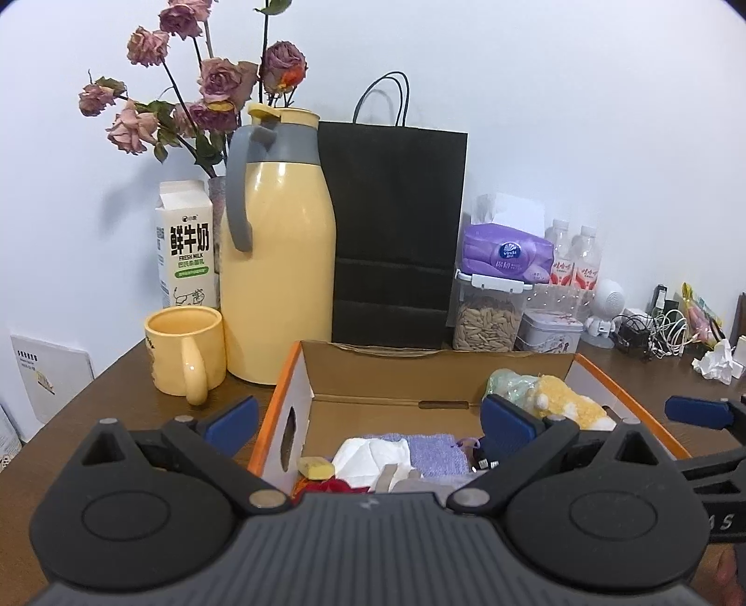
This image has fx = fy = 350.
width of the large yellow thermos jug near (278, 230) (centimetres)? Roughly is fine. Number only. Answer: 13
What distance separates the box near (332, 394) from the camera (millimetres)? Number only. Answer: 365
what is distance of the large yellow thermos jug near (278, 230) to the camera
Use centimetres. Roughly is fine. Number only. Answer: 33
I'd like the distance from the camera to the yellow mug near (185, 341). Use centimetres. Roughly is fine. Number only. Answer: 31
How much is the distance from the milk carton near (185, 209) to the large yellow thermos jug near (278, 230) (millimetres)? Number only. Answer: 176
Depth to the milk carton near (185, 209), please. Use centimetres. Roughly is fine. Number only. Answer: 40
